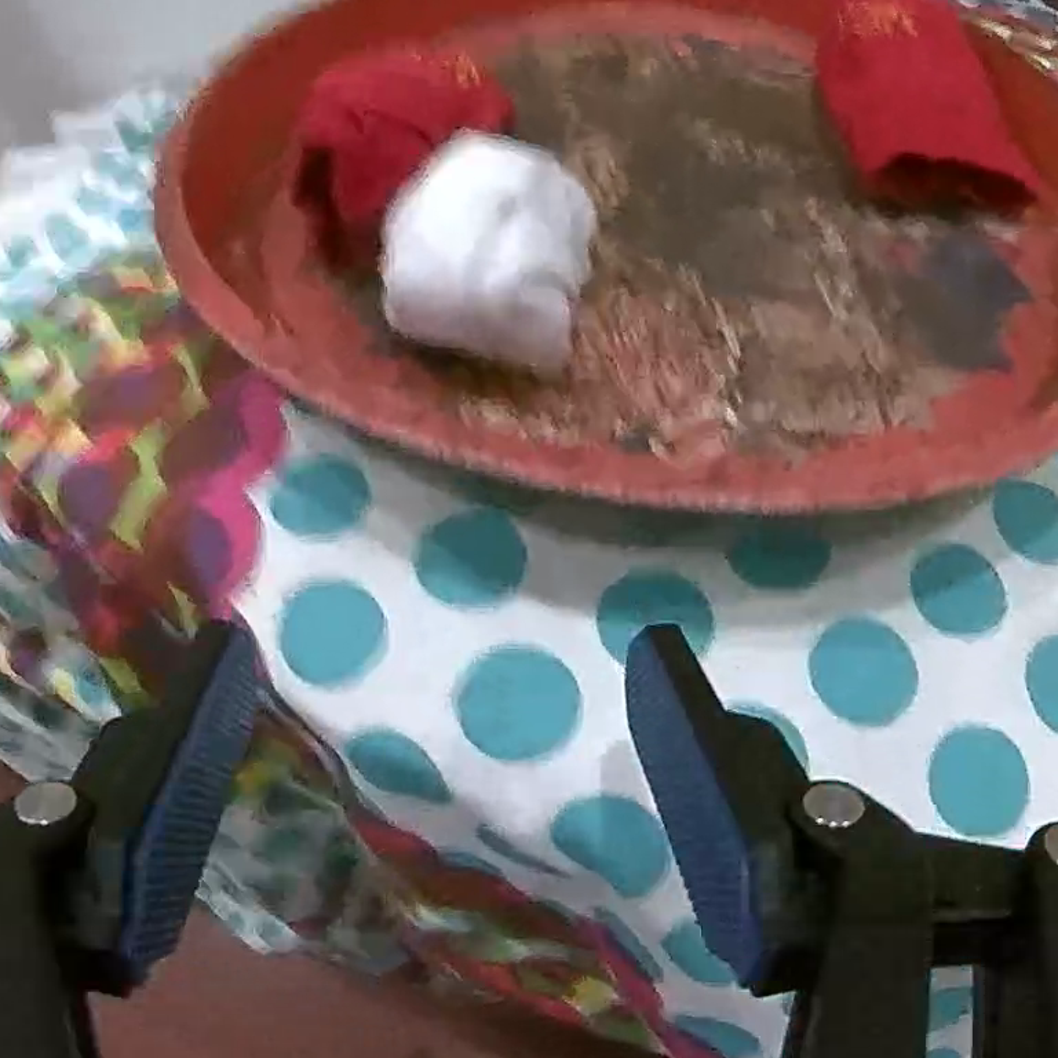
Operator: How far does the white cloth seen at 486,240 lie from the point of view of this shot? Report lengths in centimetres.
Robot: It's 18.3 cm away.
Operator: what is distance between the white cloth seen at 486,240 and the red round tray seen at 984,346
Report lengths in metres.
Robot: Approximately 0.144 m.
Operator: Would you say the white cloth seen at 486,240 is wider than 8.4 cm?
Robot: No.
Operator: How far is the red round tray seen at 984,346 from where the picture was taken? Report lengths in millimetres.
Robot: Looks like 201 mm.
